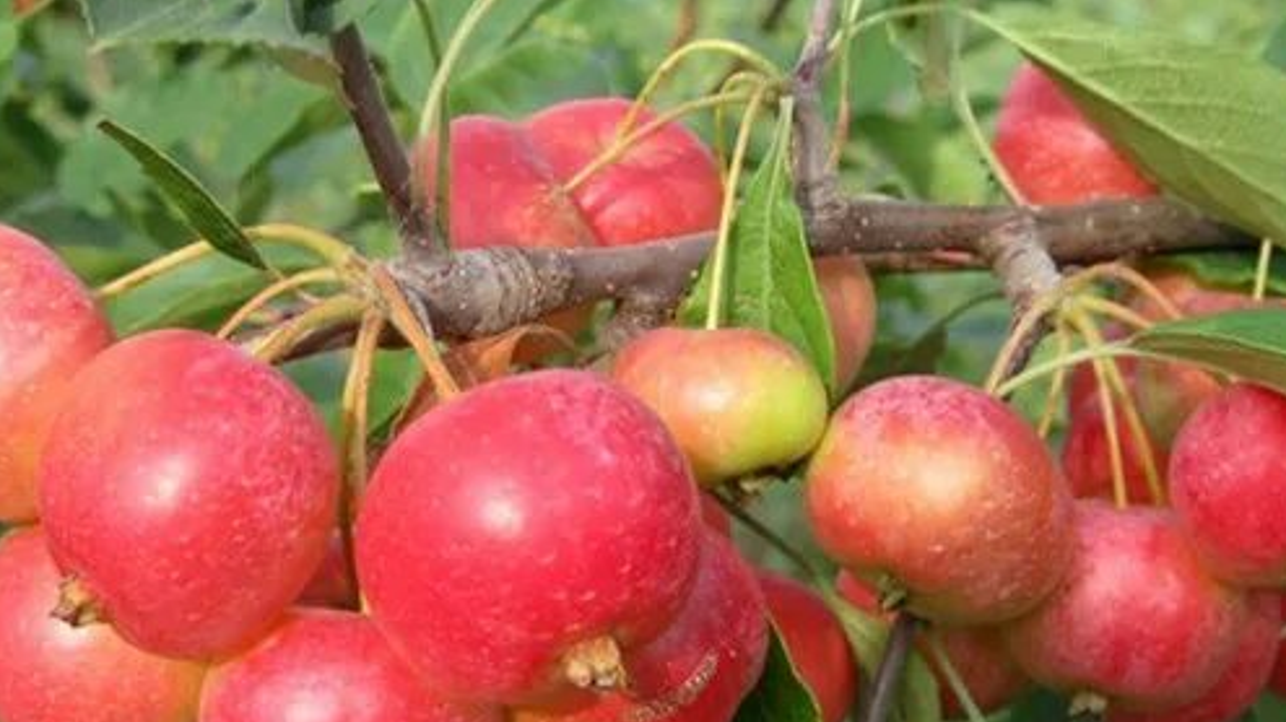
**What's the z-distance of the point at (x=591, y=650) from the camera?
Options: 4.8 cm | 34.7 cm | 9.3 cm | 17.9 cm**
34.7 cm

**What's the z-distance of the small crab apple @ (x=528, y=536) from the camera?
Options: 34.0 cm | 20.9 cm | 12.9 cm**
34.0 cm

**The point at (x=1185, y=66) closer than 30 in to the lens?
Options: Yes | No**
Yes

